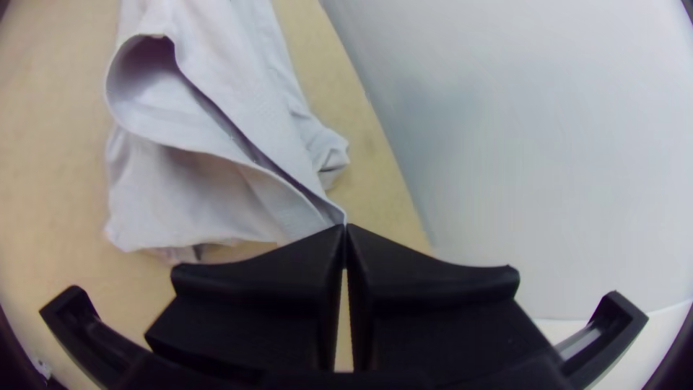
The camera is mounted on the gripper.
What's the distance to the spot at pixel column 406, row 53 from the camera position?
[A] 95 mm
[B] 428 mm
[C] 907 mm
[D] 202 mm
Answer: B
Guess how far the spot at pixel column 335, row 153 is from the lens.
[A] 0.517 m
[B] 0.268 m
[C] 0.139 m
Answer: B
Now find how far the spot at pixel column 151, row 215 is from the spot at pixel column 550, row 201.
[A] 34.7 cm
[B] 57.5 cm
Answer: B
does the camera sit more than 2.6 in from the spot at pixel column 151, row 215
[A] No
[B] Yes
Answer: B
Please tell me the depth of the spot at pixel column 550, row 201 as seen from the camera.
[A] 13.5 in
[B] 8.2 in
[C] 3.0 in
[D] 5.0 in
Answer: A
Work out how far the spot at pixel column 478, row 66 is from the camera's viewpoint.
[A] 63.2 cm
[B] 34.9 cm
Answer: B
